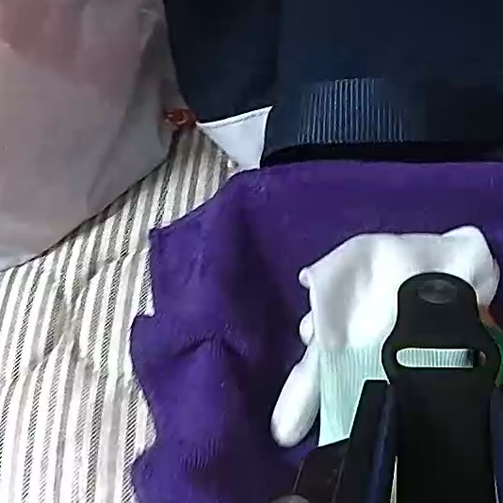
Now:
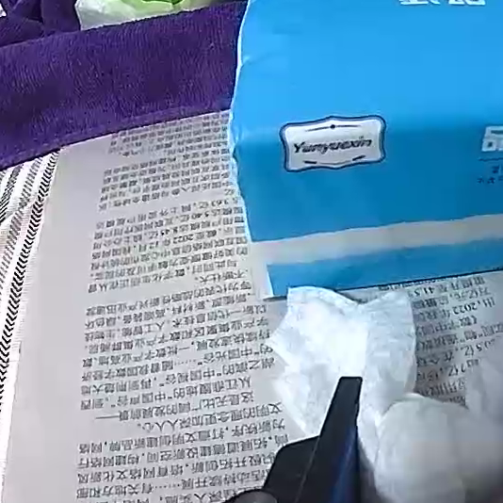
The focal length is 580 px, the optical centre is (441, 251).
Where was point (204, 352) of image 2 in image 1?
out of view
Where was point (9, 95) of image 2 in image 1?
out of view
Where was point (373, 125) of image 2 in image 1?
out of view
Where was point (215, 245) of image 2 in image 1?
out of view
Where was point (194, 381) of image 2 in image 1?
out of view
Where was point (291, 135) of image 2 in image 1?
out of view
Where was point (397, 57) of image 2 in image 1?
out of view
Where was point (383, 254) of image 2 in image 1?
out of view
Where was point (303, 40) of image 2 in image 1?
out of view
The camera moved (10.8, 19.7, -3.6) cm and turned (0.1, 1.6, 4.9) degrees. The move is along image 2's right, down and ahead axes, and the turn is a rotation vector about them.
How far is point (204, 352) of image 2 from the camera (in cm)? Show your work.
Match in image 1: out of view, so can't triangulate
Depth: about 13.2 cm
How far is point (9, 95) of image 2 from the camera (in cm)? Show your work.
Match in image 1: out of view, so can't triangulate
Depth: about 15.6 cm
